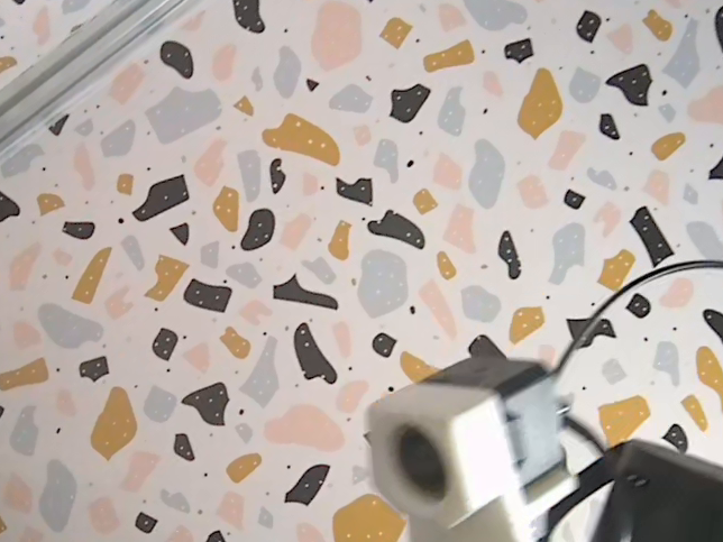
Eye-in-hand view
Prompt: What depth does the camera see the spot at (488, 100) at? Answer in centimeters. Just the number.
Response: 79.2

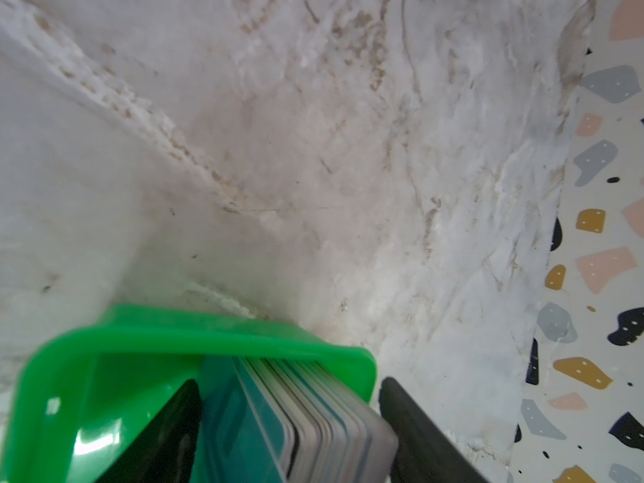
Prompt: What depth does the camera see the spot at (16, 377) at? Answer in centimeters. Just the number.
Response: 7.2

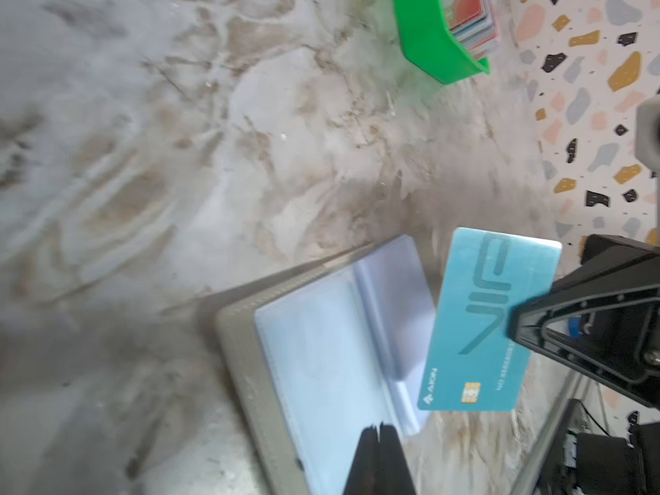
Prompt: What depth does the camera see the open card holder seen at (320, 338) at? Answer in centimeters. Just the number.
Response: 14.8

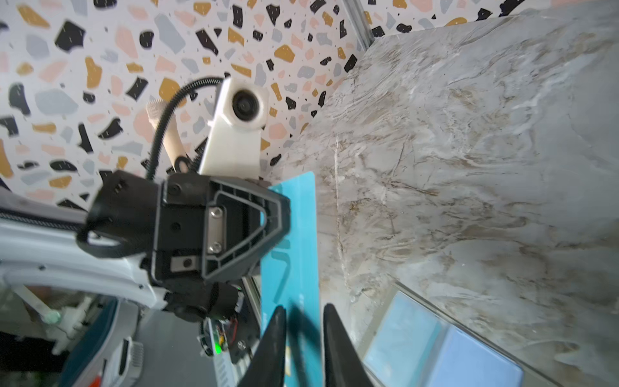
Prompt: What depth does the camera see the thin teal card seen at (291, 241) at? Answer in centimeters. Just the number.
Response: 10.0

